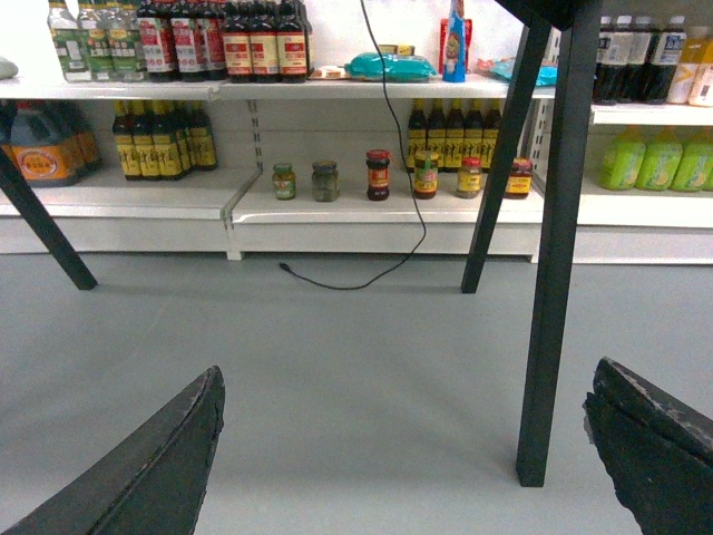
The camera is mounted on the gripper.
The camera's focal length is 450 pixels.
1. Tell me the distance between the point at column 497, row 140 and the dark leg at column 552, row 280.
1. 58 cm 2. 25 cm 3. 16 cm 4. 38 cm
4. 38 cm
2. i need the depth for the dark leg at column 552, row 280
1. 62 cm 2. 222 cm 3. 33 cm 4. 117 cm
1. 62 cm
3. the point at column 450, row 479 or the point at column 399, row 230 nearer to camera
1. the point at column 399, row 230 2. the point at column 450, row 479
2. the point at column 450, row 479
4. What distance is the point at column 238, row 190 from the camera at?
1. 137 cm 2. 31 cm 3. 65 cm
1. 137 cm
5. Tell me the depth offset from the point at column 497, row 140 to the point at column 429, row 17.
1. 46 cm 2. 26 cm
1. 46 cm
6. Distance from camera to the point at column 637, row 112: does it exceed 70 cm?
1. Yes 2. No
1. Yes
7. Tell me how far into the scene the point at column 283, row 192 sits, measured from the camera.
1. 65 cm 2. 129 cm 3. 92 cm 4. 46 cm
2. 129 cm
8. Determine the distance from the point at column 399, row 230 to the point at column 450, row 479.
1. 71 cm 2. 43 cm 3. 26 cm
1. 71 cm
